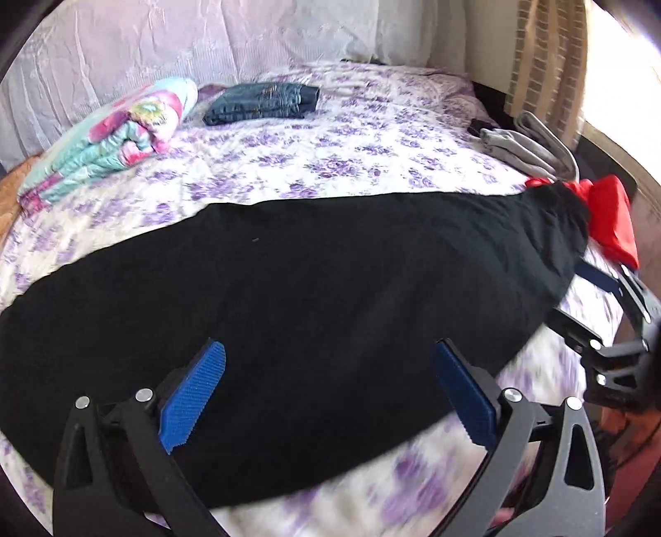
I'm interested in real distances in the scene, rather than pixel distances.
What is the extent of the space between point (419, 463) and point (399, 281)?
126 mm

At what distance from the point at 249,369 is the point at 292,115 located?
0.530 metres

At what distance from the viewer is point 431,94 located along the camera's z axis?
0.622 meters

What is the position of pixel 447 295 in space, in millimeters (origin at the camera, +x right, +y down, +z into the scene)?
(89, 18, 175)

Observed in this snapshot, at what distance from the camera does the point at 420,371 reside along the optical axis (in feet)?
0.450

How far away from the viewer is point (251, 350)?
0.467 ft

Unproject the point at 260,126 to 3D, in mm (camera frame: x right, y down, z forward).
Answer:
(-134, -285, 433)

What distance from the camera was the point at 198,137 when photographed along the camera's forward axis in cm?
40.3

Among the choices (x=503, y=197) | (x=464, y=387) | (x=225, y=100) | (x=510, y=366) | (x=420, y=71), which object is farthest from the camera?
(x=420, y=71)

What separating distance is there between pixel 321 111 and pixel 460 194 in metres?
0.404

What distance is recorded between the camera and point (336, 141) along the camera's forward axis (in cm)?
38.3

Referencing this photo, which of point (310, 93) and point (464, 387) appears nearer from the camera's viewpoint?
point (464, 387)

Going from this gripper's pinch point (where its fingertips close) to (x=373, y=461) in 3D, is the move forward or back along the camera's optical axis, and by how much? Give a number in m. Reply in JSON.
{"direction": "back", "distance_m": 0.025}

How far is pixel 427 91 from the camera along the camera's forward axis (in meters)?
0.620

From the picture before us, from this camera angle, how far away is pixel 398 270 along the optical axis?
0.190m

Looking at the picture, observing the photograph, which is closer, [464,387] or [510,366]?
[464,387]

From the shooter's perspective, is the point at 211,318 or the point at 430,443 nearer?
the point at 430,443

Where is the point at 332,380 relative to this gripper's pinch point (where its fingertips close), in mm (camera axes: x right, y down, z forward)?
(2, 26, 2)

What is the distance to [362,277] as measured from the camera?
184 mm

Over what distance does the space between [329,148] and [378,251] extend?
23.6 centimetres

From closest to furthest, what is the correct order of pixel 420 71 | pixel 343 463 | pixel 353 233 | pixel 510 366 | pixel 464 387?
pixel 464 387, pixel 343 463, pixel 510 366, pixel 353 233, pixel 420 71

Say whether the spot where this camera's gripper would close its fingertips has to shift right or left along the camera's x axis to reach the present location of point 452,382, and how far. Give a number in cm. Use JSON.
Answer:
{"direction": "right", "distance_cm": 5.0}

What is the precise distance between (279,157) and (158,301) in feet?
0.876

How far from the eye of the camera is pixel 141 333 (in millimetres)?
134

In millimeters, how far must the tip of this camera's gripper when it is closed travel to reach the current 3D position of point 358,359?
28

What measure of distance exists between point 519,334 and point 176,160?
47.6cm

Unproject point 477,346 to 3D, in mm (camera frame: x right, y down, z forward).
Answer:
(101, 51, 146)
